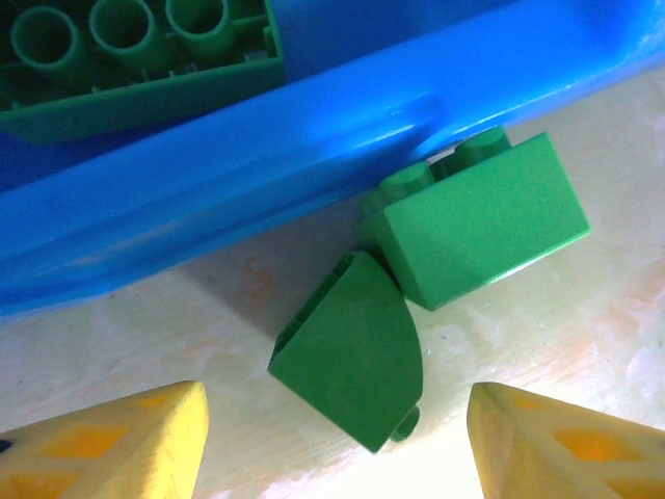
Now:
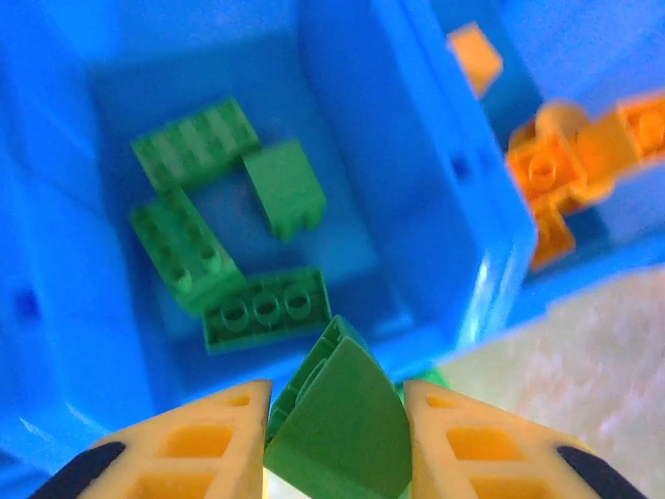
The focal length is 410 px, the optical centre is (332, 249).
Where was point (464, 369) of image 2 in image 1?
hidden
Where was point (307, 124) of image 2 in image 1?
out of view
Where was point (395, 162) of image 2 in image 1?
out of view
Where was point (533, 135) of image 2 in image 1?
out of view
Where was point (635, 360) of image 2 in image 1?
out of view
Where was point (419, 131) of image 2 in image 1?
out of view
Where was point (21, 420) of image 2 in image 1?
out of view
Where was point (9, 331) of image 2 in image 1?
out of view
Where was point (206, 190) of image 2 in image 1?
out of view
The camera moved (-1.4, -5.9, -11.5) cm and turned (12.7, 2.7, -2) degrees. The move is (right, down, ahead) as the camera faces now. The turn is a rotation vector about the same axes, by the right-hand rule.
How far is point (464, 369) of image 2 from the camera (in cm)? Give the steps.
Same point in image 1: hidden, so can't triangulate
Estimated depth: about 23.8 cm
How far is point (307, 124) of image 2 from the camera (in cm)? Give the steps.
Same point in image 1: out of view, so can't triangulate
Estimated depth: about 25.6 cm
